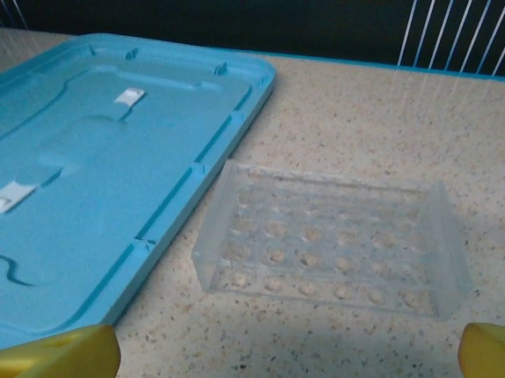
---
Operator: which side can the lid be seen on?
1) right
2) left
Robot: 2) left
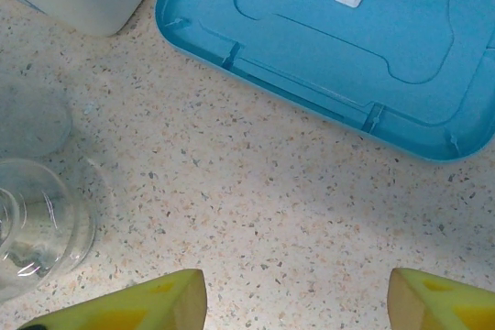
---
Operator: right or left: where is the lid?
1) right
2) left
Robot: 1) right
